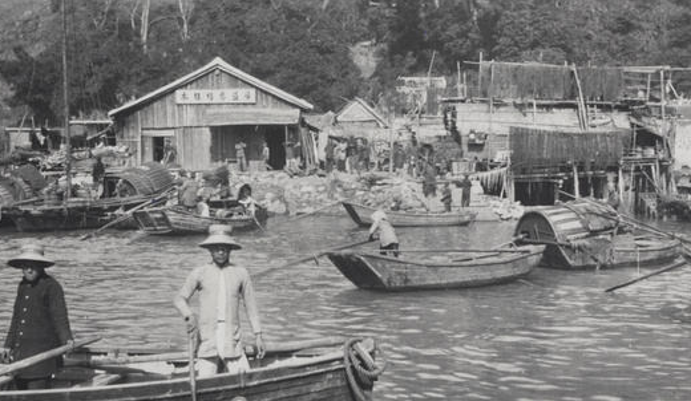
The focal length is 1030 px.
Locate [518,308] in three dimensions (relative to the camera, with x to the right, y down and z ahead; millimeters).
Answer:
(3232, 2019, 19218)

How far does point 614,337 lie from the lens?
54.1 ft

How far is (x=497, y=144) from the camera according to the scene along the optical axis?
1659 inches

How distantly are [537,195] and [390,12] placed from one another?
2655 cm

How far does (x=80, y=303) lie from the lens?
20.0 meters

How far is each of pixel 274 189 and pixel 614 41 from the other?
30227 mm

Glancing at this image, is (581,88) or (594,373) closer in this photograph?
(594,373)

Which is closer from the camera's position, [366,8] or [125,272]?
[125,272]

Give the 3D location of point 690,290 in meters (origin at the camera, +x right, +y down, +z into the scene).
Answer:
(7.19, 1.87, 21.52)

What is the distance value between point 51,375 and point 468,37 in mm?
53569

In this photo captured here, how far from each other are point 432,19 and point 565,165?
25.1m

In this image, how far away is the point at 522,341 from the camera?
635 inches

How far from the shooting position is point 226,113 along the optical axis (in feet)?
137

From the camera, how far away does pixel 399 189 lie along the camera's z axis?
37430mm

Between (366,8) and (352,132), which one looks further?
(366,8)

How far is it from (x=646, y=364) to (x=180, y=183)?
82.5ft

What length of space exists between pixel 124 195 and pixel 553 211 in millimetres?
17543

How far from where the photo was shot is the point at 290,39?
55.0 m

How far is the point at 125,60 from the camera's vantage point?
50.7m

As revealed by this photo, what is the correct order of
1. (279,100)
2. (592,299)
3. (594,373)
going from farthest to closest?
(279,100) → (592,299) → (594,373)

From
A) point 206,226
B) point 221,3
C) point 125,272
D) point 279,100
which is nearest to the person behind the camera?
point 125,272

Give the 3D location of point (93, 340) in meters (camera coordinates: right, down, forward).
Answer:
(-2.42, 1.35, 9.87)

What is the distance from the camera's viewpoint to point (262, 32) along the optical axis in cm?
5703
